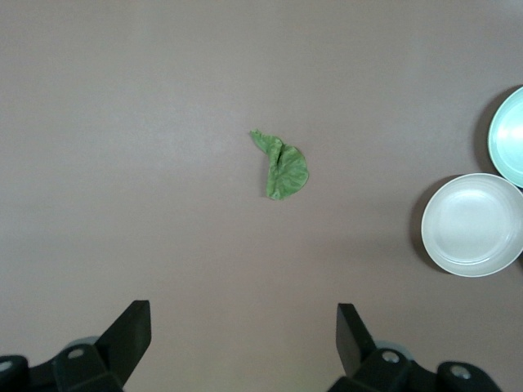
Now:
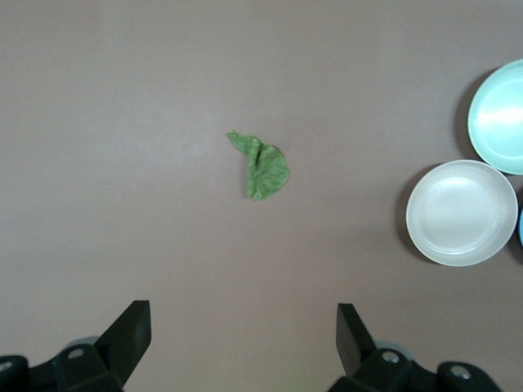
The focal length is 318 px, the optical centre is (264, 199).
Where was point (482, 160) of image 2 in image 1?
[499, 174]
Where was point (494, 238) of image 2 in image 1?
[506, 251]
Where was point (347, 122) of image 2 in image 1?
[369, 128]
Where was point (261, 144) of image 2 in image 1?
[283, 144]
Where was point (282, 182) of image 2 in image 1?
[301, 184]
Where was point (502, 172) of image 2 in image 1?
[518, 187]
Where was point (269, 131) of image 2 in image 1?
[291, 133]
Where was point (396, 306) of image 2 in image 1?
[405, 313]
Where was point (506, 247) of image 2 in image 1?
[516, 261]
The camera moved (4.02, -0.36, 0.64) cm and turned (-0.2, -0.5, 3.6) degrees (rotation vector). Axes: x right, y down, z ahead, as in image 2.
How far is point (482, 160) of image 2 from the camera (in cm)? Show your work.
Same point in image 1: (499, 174)
Lens distortion: small
Corrected for the turn = (499, 174) rotated by (0.2, 0.5, -3.6) degrees = (501, 158)
Disparity in x = 501 - 482 = 19 px
Pixels from centre = 501 - 264 = 237 px
Depth = (focal length · move right - pixels from centre · move ahead) / disparity = (318 · 4.02 - 237 · 0.64) / 19 = (1278.36 - 151.68) / 19 = 1126.68 / 19 = 59.3 cm
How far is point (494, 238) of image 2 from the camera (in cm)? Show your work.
Same point in image 1: (506, 251)
Lens distortion: small
Corrected for the turn = (506, 251) rotated by (0.2, 0.5, -3.6) degrees = (513, 235)
Disparity in x = 513 - 494 = 19 px
Pixels from centre = 513 - 264 = 249 px
Depth = (focal length · move right - pixels from centre · move ahead) / disparity = (318 · 4.02 - 249 · 0.64) / 19 = (1278.36 - 159.36) / 19 = 1119 / 19 = 58.9 cm
